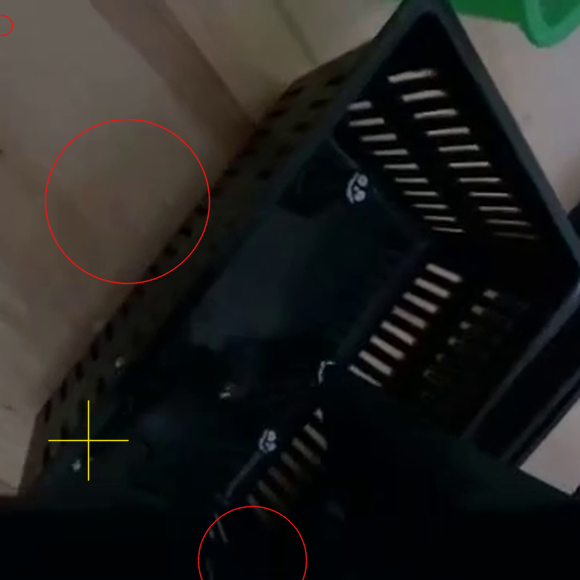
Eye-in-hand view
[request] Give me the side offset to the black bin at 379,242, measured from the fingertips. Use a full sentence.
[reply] Measured sideways from the fingers, the position of the black bin at 379,242 is 43 mm to the right.
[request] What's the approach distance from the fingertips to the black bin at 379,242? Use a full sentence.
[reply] The approach depth from the fingertips to the black bin at 379,242 is about 77 mm.
